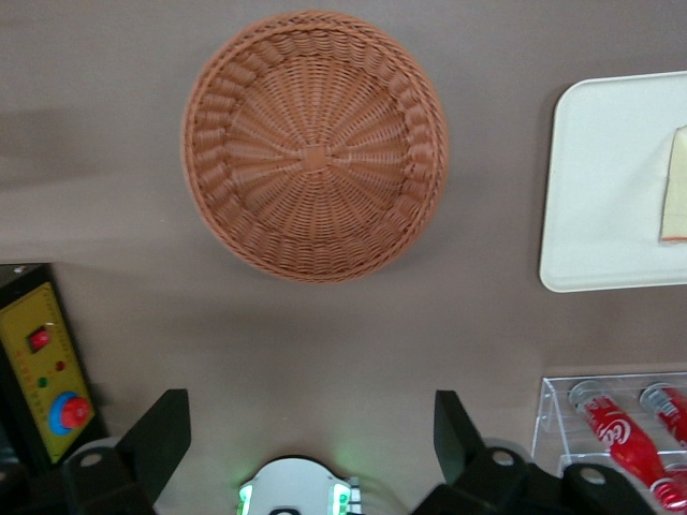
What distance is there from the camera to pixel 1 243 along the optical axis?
55.7 centimetres

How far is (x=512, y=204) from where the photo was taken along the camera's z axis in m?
0.526

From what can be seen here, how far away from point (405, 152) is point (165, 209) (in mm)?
312

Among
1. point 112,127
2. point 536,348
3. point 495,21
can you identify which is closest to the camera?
point 495,21

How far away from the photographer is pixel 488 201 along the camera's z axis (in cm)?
52.4

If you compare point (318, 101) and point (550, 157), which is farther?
point (550, 157)

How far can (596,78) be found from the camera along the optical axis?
469 millimetres

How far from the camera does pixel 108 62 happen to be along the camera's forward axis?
473 millimetres

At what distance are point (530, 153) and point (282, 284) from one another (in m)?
0.358

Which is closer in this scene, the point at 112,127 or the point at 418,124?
the point at 418,124

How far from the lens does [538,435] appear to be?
66.2 cm

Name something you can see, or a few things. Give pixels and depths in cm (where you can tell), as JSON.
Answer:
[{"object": "tray", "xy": [600, 181], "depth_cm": 51.2}, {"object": "sandwich", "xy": [674, 188]}, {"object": "basket", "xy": [315, 147], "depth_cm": 49.1}]

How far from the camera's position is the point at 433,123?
436 millimetres

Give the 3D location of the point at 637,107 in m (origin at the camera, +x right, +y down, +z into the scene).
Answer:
(0.337, -0.180, 0.480)

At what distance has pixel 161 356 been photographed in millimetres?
621

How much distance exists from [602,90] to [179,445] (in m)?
0.549

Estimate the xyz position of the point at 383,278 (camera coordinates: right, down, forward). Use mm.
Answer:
(51, 21, 567)

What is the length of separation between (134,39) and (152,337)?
15.43 inches
